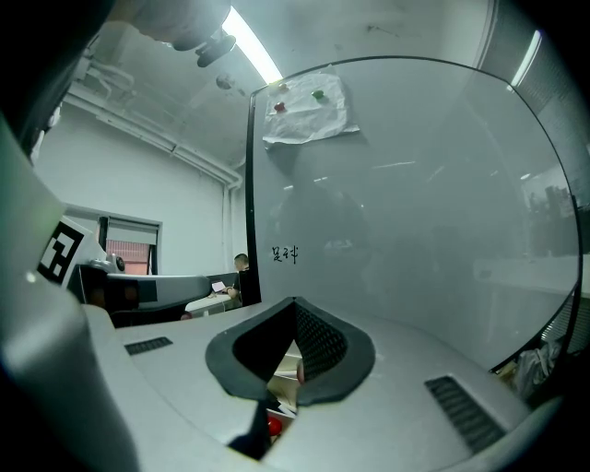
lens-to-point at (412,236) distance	169 mm
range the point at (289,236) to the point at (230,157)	3161 mm
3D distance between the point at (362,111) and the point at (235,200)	2905 mm
